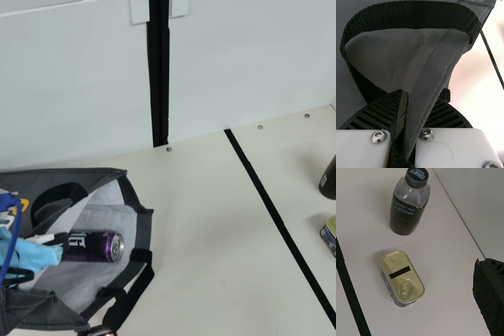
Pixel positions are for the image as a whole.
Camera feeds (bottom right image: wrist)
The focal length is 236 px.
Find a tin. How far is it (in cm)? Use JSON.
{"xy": [401, 277], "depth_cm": 44.2}
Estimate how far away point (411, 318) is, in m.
0.46
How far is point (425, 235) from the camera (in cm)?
54.8
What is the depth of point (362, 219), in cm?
53.4
